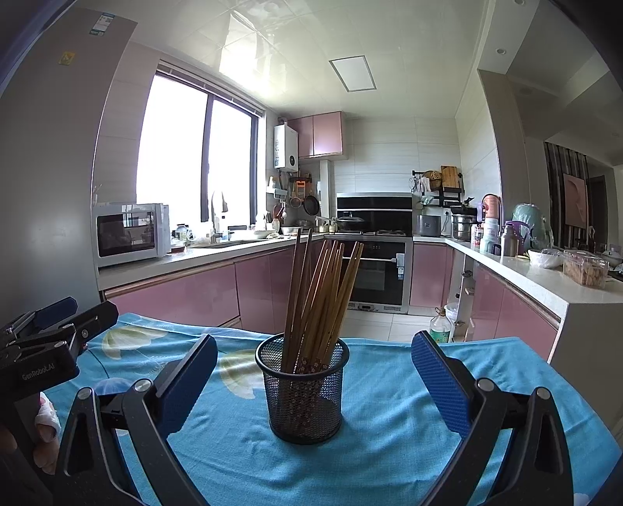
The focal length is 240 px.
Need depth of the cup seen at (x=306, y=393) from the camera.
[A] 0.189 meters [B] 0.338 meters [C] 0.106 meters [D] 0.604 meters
[A] 0.189 meters
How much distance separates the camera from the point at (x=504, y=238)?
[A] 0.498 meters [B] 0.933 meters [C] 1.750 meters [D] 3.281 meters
[B] 0.933 meters
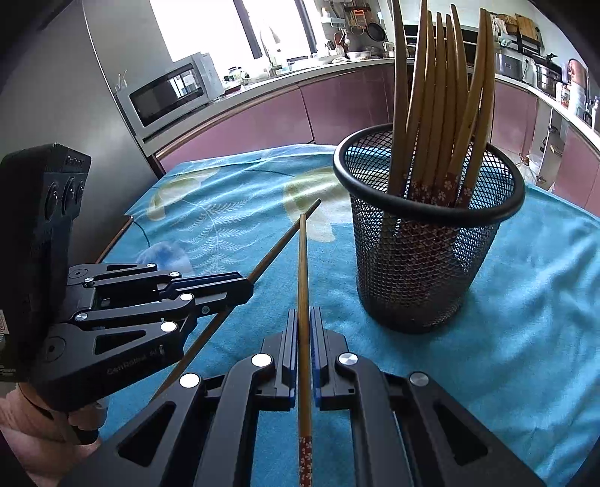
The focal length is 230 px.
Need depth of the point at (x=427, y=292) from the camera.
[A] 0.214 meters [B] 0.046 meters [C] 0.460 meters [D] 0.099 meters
[D] 0.099 meters
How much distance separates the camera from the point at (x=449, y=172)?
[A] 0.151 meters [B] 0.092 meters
[B] 0.092 meters
